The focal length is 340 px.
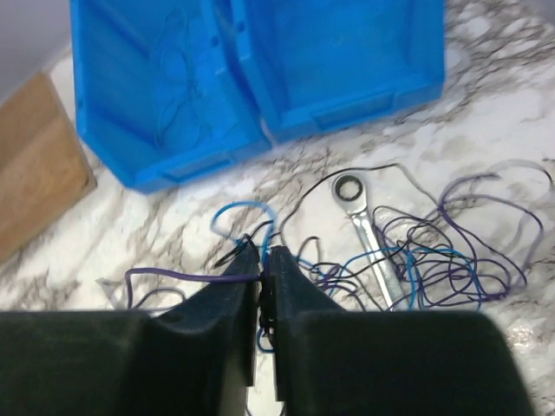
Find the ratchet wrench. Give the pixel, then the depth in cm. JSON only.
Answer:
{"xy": [366, 227], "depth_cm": 31.3}

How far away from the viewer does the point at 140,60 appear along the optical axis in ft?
1.390

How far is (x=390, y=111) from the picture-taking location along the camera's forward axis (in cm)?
30.7

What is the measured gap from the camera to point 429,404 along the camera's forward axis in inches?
1.12

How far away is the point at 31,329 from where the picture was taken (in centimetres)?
3.3

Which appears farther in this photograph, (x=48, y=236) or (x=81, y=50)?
(x=48, y=236)

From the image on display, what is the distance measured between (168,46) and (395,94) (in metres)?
0.305

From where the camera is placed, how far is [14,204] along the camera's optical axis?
447 millimetres

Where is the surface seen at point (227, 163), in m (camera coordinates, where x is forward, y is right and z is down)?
(0.345, -0.053, -0.047)

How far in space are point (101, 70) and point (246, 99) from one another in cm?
17.0

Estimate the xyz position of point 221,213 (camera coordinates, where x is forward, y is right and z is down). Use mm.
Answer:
(367, -63, 4)

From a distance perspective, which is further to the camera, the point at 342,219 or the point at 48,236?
the point at 48,236

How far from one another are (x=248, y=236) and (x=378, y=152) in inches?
6.04

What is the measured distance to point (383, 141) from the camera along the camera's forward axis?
1.086ft

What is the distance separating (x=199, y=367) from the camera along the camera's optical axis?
0.170 feet

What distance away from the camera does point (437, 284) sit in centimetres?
29.0

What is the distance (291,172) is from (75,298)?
297 millimetres

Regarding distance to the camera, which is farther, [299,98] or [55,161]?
[55,161]
